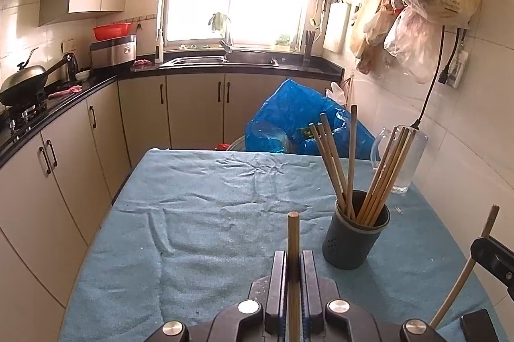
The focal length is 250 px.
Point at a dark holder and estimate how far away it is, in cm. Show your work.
Pixel: (355, 243)
Opposite edges: (329, 226), (375, 242)
Size in pixels = √((375 - 329)² + (242 - 226)²) = 49 px
Physical size ≈ 7.1 cm
Distance = focal length · physical size / size in pixels = 250 · 7.1 / 49 = 36.2 cm
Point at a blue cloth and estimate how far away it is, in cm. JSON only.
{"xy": [216, 231], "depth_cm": 39.0}
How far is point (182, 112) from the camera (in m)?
1.367
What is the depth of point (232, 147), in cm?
93.9
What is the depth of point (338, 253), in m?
0.353
